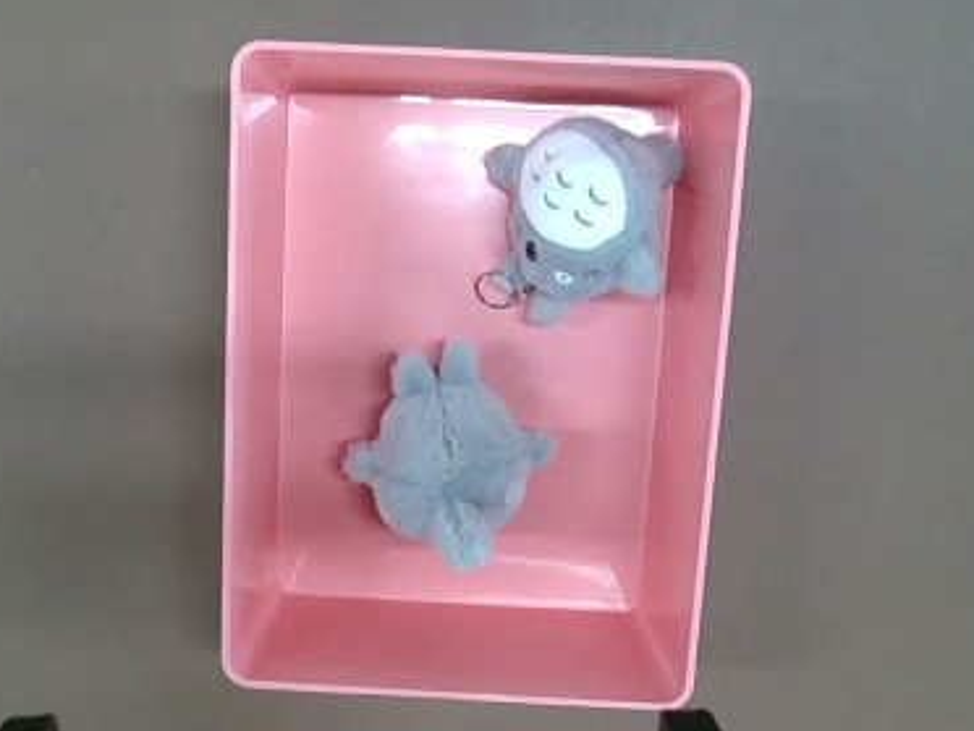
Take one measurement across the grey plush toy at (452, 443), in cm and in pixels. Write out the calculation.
Real span ≈ 9.0 cm
Endpoints: (398, 532), (486, 389)
Span in pixels = sqrt((486 - 398)^2 + (532 - 389)^2) = 168 px
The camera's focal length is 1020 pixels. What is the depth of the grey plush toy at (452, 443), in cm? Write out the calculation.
Depth = focal length * real span / span in pixels = 1020 * 9.0 / 168 = 54.6 cm
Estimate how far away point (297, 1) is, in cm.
55.8
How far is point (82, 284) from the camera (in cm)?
58.7
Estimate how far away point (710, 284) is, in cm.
50.9
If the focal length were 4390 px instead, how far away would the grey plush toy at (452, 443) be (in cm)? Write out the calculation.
Depth = focal length * real span / span in pixels = 4390 * 9.0 / 168 = 235.2 cm
